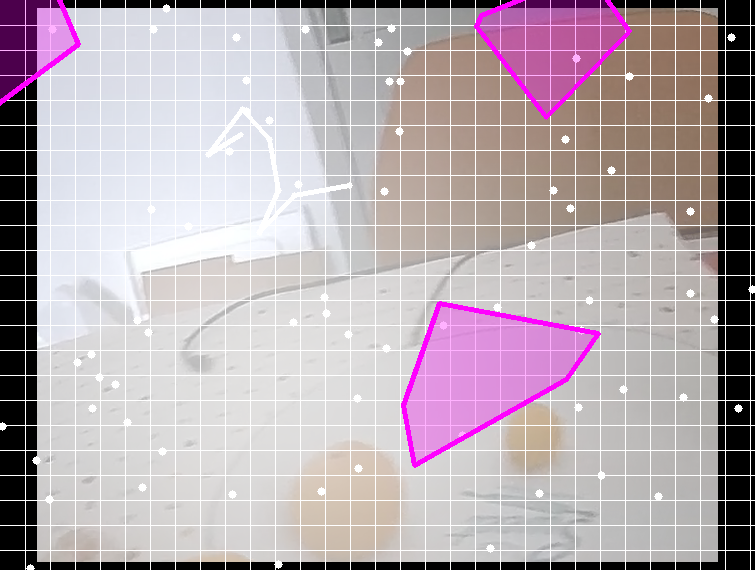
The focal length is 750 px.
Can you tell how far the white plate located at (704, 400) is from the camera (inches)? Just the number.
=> 10.3
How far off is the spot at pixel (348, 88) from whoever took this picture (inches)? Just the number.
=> 63.5
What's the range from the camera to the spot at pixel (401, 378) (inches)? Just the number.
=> 12.4
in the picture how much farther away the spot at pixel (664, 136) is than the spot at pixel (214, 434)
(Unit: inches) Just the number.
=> 12.6
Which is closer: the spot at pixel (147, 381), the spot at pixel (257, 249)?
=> spot at pixel (147, 381)
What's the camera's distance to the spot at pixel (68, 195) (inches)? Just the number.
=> 66.9
